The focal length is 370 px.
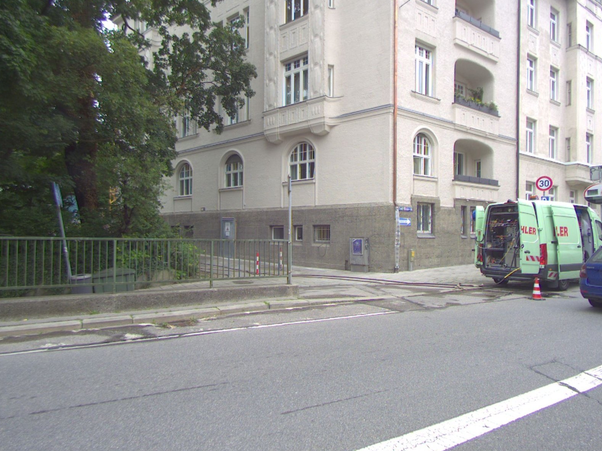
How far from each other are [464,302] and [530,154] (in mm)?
18230

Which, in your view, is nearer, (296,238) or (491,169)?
(296,238)

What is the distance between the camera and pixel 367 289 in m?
9.91

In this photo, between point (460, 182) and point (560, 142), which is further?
point (560, 142)

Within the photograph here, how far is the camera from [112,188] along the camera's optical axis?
1138 cm

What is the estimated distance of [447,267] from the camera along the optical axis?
1617 centimetres

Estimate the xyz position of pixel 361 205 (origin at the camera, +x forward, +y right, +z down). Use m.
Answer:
(16.27, 2.60, -0.83)

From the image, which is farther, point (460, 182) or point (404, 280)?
point (460, 182)

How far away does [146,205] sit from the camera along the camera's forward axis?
41.8 ft

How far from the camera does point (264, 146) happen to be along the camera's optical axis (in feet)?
65.6

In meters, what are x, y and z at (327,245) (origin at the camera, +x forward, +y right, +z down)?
(17.38, 1.20, 0.89)

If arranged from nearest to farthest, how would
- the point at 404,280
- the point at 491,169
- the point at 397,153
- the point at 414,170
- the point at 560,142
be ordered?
the point at 404,280
the point at 397,153
the point at 414,170
the point at 491,169
the point at 560,142

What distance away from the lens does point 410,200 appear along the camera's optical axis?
16427mm

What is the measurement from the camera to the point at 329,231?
17.2 meters

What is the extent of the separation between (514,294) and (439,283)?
7.83 feet

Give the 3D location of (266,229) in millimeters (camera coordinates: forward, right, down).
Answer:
(19712, -1817, 216)

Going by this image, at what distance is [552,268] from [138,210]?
1306 cm

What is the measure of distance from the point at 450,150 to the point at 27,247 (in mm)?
17561

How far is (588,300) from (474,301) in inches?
89.1

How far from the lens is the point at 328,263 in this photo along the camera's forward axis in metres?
17.2

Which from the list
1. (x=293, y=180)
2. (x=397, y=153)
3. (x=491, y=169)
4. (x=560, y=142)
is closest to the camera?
(x=397, y=153)

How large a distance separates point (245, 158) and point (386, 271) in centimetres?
1028

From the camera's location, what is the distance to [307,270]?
16.0 meters
